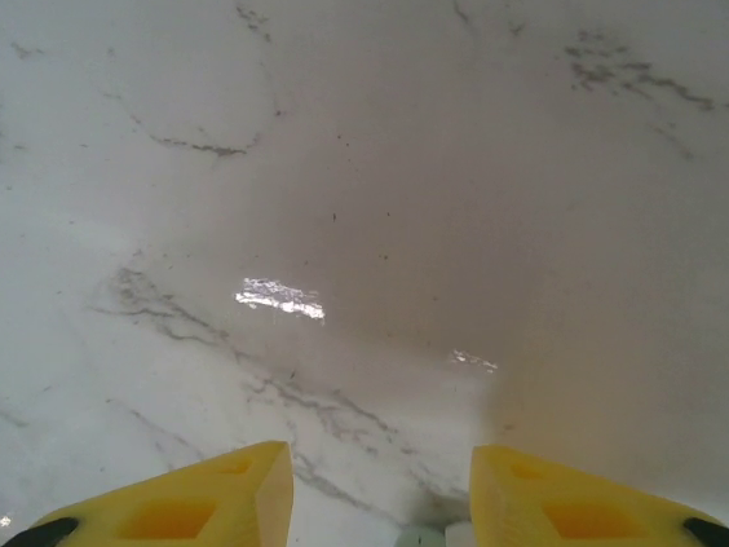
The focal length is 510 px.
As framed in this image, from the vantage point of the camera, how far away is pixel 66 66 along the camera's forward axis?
9.3 centimetres

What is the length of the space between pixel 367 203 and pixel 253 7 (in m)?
0.035

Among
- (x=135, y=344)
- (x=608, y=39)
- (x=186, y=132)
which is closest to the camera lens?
(x=608, y=39)

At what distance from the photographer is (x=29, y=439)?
0.144 m

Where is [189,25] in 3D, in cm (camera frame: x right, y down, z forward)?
(-2.8, -4.0, 8.3)

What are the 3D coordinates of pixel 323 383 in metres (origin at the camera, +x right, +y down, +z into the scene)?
(-0.008, 0.022, 0.104)

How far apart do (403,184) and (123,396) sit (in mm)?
89

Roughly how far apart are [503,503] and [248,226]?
62 mm

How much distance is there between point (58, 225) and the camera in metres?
0.109

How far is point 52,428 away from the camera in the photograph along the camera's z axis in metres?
0.139

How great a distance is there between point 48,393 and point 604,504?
5.17 inches

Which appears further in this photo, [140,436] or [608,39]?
[140,436]

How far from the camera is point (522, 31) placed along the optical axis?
6.9 centimetres

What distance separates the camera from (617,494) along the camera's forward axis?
70mm

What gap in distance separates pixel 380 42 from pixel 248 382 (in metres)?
0.072

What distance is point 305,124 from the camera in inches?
3.29

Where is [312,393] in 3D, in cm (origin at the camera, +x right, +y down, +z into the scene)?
(-1.1, 2.5, 10.5)

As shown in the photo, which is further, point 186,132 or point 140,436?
point 140,436

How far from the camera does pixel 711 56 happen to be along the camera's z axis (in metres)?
0.063

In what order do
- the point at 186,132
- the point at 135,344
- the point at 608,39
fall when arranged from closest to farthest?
the point at 608,39
the point at 186,132
the point at 135,344

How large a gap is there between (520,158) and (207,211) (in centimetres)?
5.7

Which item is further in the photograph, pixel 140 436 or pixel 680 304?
pixel 140 436

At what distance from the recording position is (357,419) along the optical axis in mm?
104
